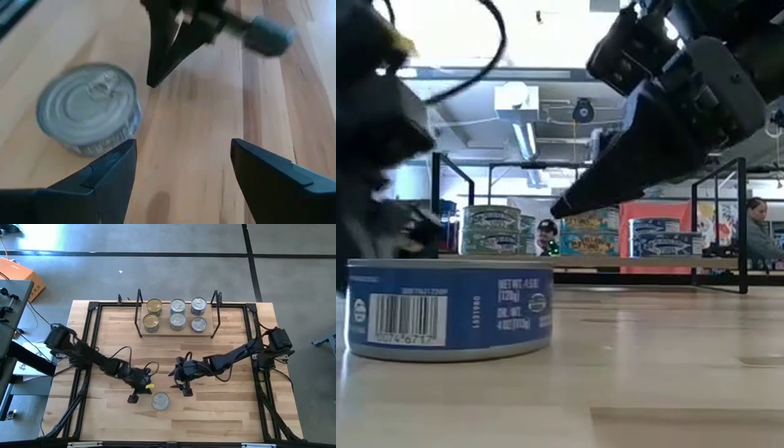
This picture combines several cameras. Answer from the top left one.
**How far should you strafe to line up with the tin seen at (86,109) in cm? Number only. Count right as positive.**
-8.1

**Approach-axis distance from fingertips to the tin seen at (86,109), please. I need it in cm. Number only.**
6.7

